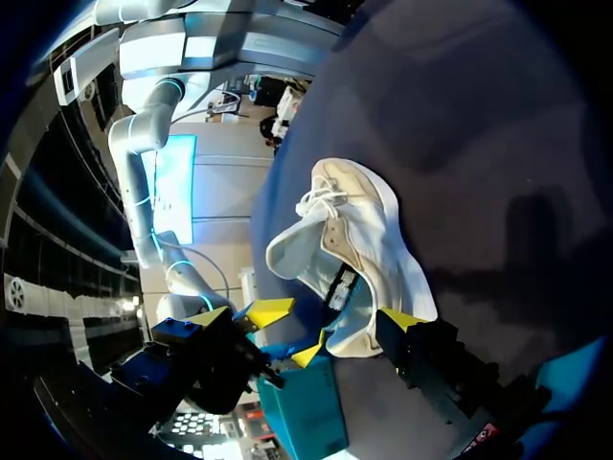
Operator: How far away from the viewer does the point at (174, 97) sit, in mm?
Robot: around 437 mm
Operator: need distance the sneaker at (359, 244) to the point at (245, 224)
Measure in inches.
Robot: around 88.5 in
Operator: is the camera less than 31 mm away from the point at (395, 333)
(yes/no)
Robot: no
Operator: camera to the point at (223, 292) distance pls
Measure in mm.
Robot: around 2077 mm
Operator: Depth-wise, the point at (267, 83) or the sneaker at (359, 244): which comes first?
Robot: the sneaker at (359, 244)
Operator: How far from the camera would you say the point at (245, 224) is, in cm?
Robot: around 231.0 cm
